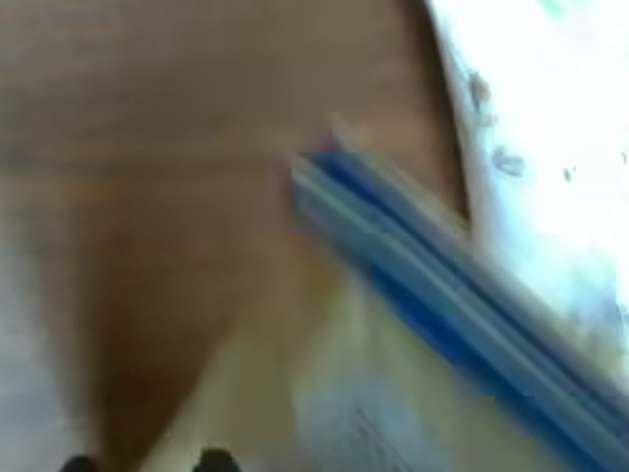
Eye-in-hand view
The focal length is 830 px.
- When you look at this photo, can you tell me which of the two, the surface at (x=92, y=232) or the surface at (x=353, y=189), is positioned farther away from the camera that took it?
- The surface at (x=353, y=189) is the farther one.
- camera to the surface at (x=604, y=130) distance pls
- About 25 cm.
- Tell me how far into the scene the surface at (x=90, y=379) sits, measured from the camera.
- Maybe 23 cm.
